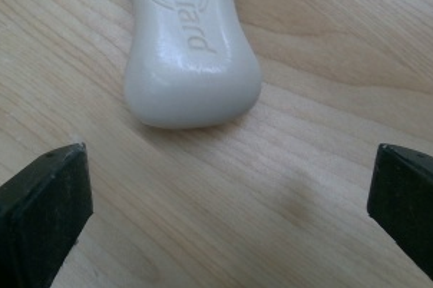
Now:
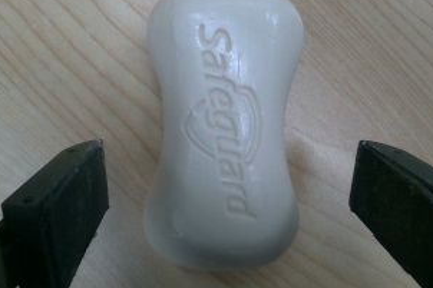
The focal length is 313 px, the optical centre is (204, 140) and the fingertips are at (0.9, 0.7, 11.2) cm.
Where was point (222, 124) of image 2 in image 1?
out of view
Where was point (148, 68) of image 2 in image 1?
out of view
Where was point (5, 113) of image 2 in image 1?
[3, 43]
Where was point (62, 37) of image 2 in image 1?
out of view
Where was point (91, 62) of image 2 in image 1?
out of view
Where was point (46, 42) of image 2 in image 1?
out of view
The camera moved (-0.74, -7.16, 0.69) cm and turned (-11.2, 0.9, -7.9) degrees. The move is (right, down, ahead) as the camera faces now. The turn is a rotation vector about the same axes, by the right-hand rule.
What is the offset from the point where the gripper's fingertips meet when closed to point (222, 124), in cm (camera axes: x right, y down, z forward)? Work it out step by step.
Same point in image 1: out of view, so can't triangulate
Depth by eye ≈ 9.0 cm
Right of the camera = (x - centre x) * depth / focal length = (222 - 204) * 9.0 / 313 = 0.5 cm
Down from the camera = (y - centre y) * depth / focal length = (124 - 140) * 9.0 / 313 = -0.5 cm
From the fingertips = (right, down, depth) - fingertips = (0.5, -0.5, 9.0) - (0.9, 0.7, 11.2) = (-0.4, -1.2, -2.2) cm
If I closed now, would that point be between the fingertips? maybe
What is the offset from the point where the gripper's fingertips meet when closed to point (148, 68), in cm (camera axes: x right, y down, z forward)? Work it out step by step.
Same point in image 1: out of view, so can't triangulate
Depth by eye ≈ 11.9 cm
Right of the camera = (x - centre x) * depth / focal length = (148 - 204) * 11.9 / 313 = -2.1 cm
Down from the camera = (y - centre y) * depth / focal length = (68 - 140) * 11.9 / 313 = -2.7 cm
From the fingertips = (right, down, depth) - fingertips = (-2.1, -2.7, 11.9) - (0.9, 0.7, 11.2) = (-3.0, -3.4, 0.7) cm
If I closed now, would that point be between the fingertips? no
